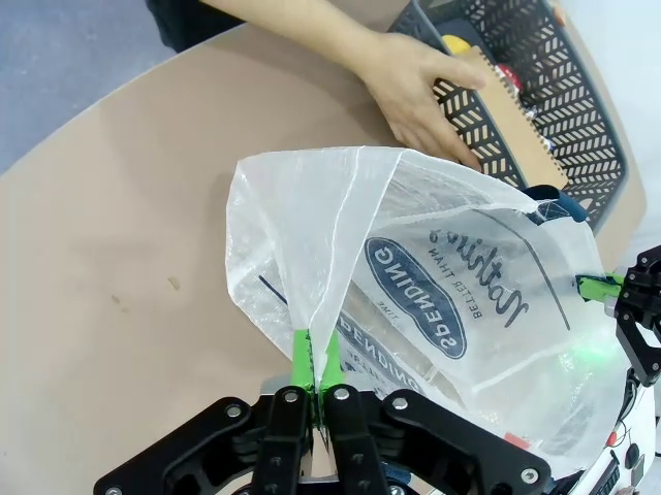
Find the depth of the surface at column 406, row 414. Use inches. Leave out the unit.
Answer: 3.8
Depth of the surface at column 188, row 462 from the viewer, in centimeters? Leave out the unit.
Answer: 8.1
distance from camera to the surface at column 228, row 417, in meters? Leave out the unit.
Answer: 0.095
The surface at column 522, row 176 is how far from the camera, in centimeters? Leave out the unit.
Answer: 29.1
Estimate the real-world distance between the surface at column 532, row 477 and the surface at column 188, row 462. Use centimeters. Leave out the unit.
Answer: 8.4
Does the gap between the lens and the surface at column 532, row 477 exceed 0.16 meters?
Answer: no
